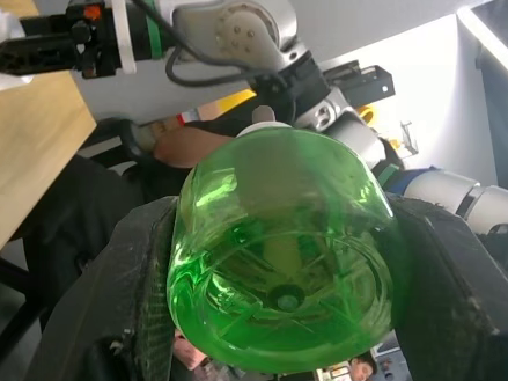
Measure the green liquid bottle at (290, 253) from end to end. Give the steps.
Actual size ≈ 4.7 cm
Edges: (275, 371), (306, 132)
Size in the image = √((306 - 275)² + (371 - 132)²) = 241 px
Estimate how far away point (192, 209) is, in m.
0.083
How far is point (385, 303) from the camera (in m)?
0.079
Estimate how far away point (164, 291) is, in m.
0.077
